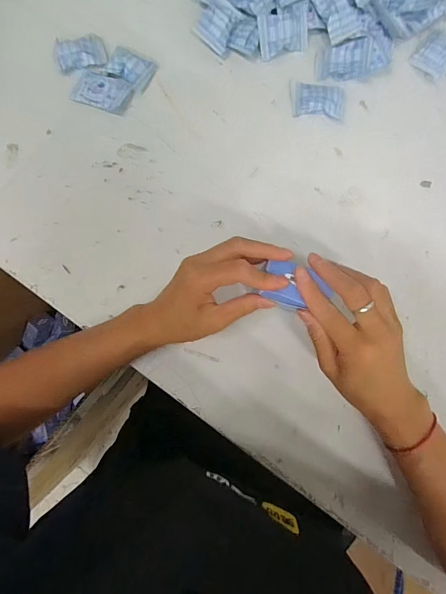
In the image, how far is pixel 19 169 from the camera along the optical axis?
38.9 cm

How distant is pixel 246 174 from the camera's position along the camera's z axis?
0.395 meters

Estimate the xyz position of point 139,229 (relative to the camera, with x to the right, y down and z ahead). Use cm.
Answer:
(-9.5, -7.7, 38.5)

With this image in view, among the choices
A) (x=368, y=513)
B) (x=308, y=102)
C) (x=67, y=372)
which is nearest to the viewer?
(x=67, y=372)

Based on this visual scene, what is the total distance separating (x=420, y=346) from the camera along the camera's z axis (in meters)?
0.382

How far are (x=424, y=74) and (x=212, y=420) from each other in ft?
1.603

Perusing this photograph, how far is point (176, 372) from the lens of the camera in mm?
366

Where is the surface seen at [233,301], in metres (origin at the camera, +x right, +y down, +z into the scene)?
(0.009, 0.004, 0.300)

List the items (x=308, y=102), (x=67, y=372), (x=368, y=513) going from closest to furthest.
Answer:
(x=67, y=372) → (x=368, y=513) → (x=308, y=102)

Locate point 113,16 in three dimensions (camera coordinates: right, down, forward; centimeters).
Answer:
(-13.7, -35.0, 42.1)

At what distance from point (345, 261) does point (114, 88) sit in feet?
1.090

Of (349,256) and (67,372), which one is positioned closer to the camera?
(67,372)

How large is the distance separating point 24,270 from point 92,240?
8.0cm

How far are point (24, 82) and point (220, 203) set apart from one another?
0.270 m

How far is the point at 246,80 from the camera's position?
412mm

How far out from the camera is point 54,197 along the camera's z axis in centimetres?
38.3

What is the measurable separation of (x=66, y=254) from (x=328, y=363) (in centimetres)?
29.8

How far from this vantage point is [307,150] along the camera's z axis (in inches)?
15.81

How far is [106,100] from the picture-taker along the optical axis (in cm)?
38.8

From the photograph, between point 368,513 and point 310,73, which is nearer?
point 368,513

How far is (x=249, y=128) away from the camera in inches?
15.90

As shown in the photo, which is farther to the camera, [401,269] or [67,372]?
[401,269]

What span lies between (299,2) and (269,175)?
210 millimetres
